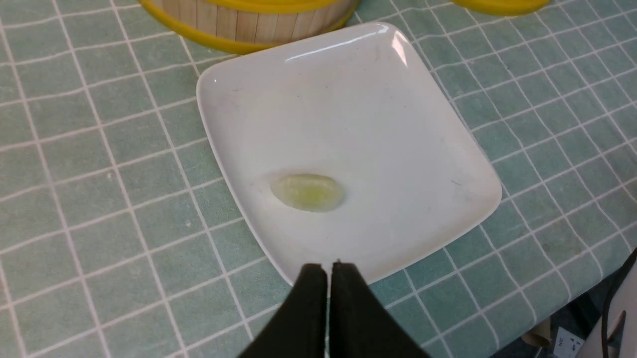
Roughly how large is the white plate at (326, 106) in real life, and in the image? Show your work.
Actual size ≈ 23.5 cm
Edge pixels: (294, 43), (404, 266)
Size in pixels = sqrt((404 - 294)^2 + (266 - 43)^2) = 249 px
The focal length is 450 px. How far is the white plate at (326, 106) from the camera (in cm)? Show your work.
Depth = focal length * actual size / size in pixels = 450 * 23.5 / 249 = 42.5 cm
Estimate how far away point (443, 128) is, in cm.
45.7
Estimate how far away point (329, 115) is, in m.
0.436
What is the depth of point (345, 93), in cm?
45.0
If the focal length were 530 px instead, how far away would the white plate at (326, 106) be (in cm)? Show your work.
Depth = focal length * actual size / size in pixels = 530 * 23.5 / 249 = 50.0 cm
